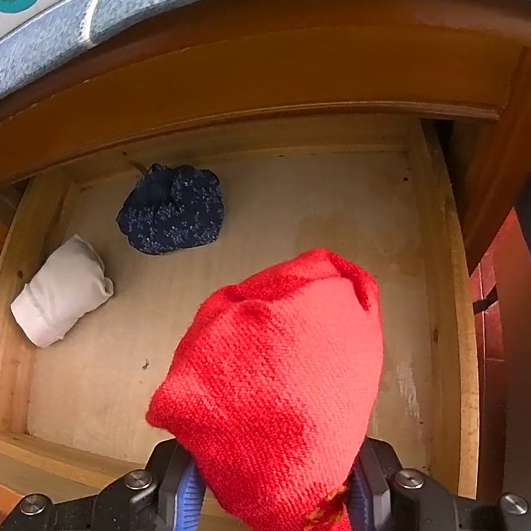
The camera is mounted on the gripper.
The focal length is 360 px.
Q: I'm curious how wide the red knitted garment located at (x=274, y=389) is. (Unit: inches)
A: Somewhere near 2.1 inches.
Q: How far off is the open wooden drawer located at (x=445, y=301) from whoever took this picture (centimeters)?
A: It's 19.4 centimeters away.
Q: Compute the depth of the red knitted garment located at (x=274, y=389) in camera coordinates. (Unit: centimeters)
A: 7.8 centimeters.
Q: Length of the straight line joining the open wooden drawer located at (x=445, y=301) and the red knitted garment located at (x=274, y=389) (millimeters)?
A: About 154 millimeters, straight-line.
